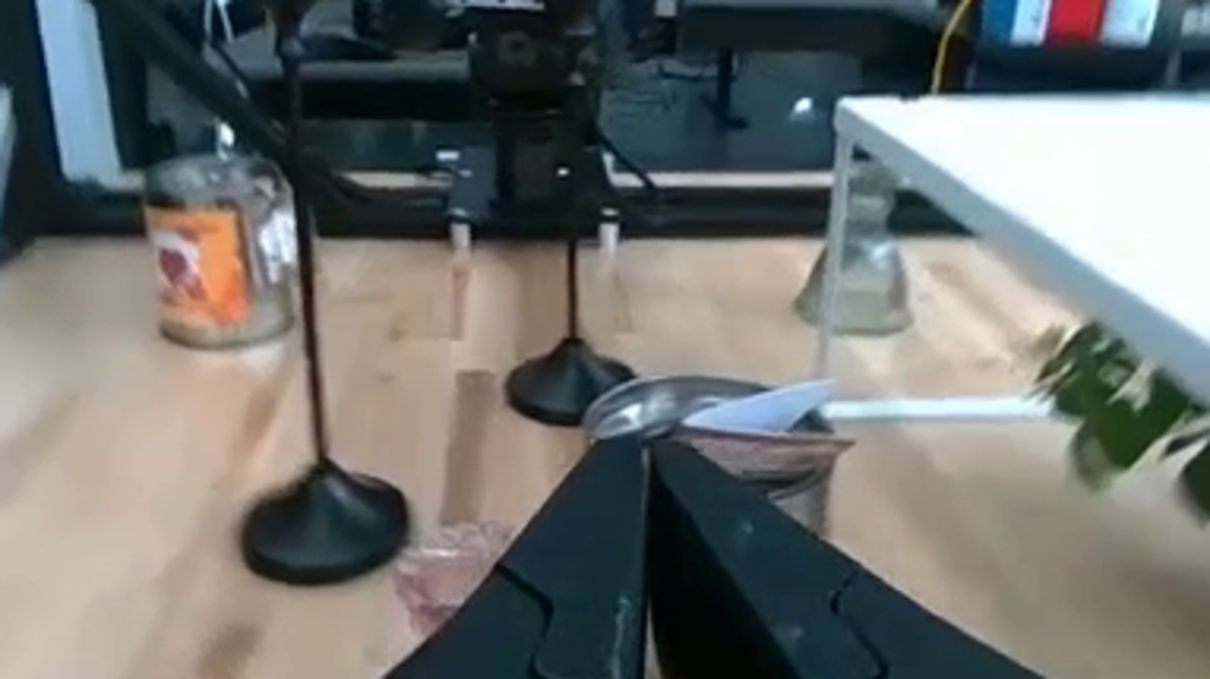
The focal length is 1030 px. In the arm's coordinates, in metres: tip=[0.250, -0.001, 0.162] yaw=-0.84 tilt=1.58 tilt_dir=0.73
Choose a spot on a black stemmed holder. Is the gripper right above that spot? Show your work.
Black stemmed holder: pixel (326, 525)
Spot straight below the gripper: below the picture
Offset right in the picture ≈ -0.103 m
Offset up in the picture ≈ 0.244 m
Picture right, in the arm's axes = (cos(yaw), sin(yaw)) = (cos(-0.84), sin(-0.84)) = (0.667, -0.745)
Picture up, in the arm's axes = (-sin(yaw), cos(yaw)) = (0.745, 0.667)
Move = offset right × picture right + offset up × picture up = -0.103 × (0.667, -0.745) + 0.244 × (0.745, 0.667) = (0.113, 0.239) m
Target = tip + move = (0.250, -0.001) + (0.113, 0.239) = (0.363, 0.238) m
Distance to move = √(0.113² + 0.239²) = 0.264 m
Lined up (within 0.02 m)? 0.264 ≥ 0.02, so no
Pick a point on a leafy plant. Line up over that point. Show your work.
Leafy plant: pixel (1142, 421)
Spot straight below the gripper: below the picture
Offset right in the picture ≈ 0.191 m
Offset up in the picture ≈ 0.224 m
Picture right, in the arm's axes = (cos(yaw), sin(yaw)) = (cos(-0.84), sin(-0.84)) = (0.667, -0.745)
Picture up, in the arm's axes = (-sin(yaw), cos(yaw)) = (0.745, 0.667)
Move = offset right × picture right + offset up × picture up = 0.191 × (0.667, -0.745) + 0.224 × (0.745, 0.667) = (0.294, 0.007) m
Target = tip + move = (0.250, -0.001) + (0.294, 0.007) = (0.544, 0.006) m
Distance to move = √(0.294² + 0.007²) = 0.294 m
Lined up already (within 0.02 m)? 0.294 ≥ 0.02, so no
